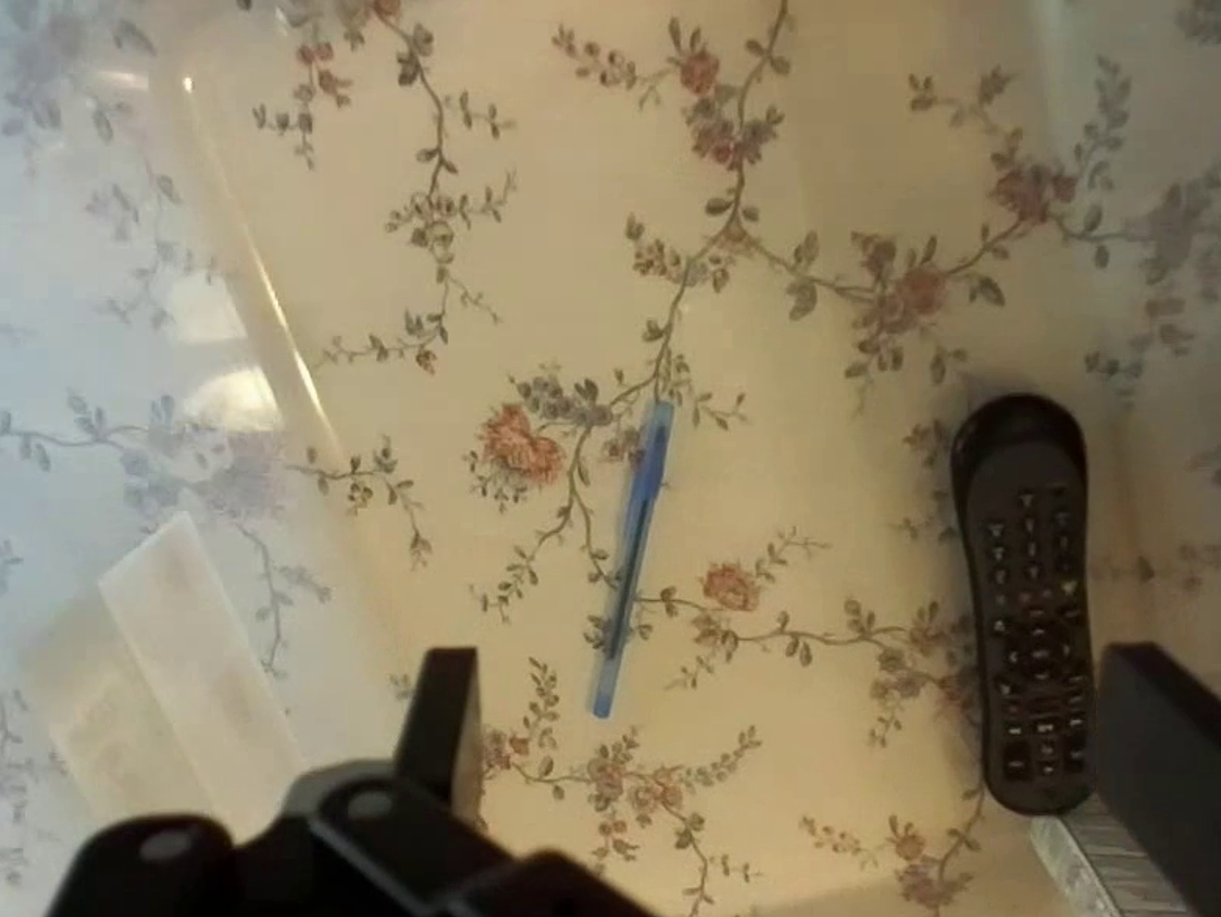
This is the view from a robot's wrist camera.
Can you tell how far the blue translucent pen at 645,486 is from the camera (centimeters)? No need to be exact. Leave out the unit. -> 49
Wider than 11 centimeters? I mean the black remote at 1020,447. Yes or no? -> No.
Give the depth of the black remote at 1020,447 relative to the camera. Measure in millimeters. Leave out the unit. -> 452
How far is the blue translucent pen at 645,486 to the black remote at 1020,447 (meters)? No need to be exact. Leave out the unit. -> 0.15
